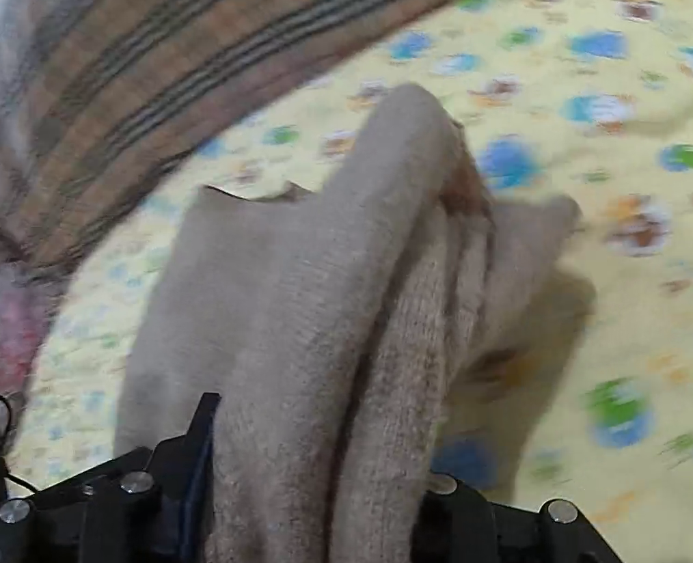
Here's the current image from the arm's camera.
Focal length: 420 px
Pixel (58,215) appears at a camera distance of twenty-one inches.
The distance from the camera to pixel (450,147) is five inches.
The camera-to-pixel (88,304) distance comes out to twenty inches.
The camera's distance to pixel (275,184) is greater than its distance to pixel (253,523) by eleven inches.
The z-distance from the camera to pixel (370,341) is four inches.
